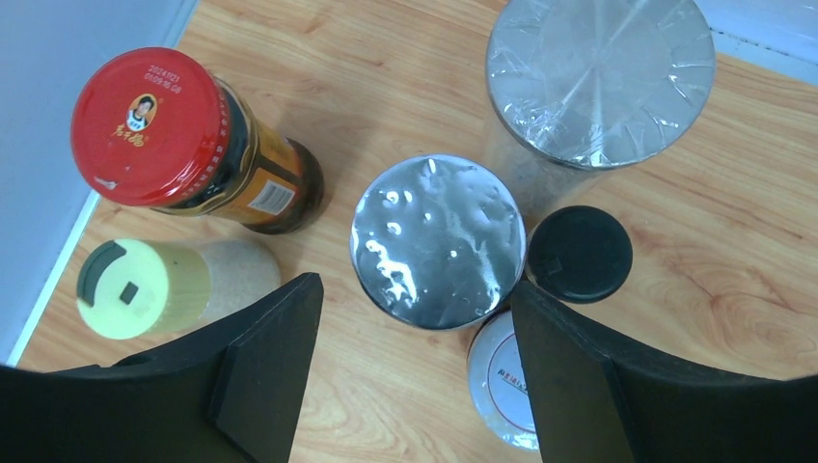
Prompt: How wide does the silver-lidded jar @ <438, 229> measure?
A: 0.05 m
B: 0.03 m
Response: A: 0.05 m

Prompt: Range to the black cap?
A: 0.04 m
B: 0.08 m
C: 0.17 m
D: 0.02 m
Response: C: 0.17 m

